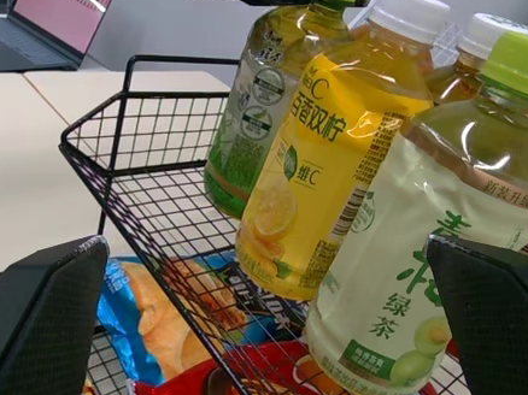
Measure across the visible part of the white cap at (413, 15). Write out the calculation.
Real size ≈ 2.9 cm
Endpoints: (378, 1), (443, 27)
Apparent size = √((443 − 378)² + (27 − 1)²) = 70 px
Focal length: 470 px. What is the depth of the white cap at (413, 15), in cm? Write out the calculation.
Depth = focal length × real size / apparent size = 470 × 2.9 / 70 = 19.5 cm
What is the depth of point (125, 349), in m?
0.310
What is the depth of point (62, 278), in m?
0.076
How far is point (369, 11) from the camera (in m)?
0.208
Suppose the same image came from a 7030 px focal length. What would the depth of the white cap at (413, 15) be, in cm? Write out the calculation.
Depth = focal length × real size / apparent size = 7030 × 2.9 / 70 = 291.2 cm
